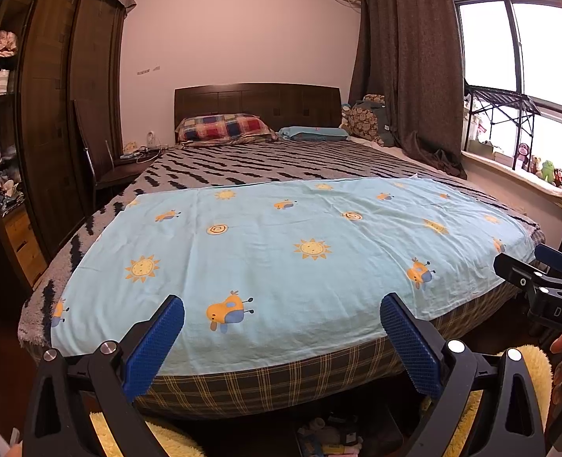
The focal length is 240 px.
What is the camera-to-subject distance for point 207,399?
0.254 metres

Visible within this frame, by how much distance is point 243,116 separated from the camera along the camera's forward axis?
1630mm

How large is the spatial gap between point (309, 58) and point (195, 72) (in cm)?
103.4

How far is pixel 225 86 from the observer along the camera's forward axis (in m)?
1.763

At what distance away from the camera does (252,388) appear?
0.261 meters

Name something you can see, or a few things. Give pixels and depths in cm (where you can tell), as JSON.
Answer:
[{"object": "light blue sheet", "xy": [283, 258], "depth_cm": 38.2}, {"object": "box", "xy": [334, 443]}]

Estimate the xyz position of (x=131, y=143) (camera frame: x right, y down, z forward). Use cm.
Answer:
(-135.7, -77.0, 178.2)

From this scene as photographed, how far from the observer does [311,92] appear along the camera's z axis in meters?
1.940

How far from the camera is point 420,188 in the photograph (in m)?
0.757

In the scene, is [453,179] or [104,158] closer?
[453,179]

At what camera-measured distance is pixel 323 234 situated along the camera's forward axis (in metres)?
0.454

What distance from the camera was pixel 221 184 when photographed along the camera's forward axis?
78.2 cm

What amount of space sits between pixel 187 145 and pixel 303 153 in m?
0.826

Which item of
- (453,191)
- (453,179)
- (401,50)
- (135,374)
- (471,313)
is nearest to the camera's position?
(135,374)

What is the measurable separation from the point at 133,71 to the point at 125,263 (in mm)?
2139

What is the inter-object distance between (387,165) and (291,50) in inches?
60.65

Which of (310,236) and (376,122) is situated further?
(376,122)

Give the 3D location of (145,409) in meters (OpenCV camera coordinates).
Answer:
(-0.204, 0.271, 0.241)
